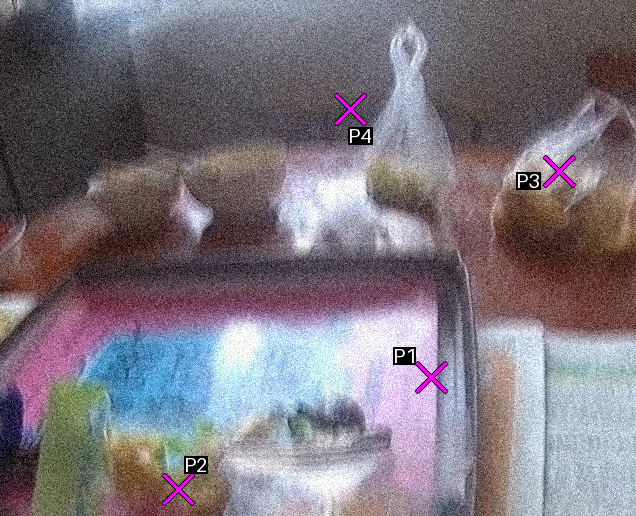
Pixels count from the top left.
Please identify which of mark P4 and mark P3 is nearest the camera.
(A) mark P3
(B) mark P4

A

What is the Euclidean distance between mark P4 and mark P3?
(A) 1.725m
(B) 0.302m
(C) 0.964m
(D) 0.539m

C

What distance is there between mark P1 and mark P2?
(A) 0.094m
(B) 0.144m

B

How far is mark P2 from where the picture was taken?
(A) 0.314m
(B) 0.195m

B

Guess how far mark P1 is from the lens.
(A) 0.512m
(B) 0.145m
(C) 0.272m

C

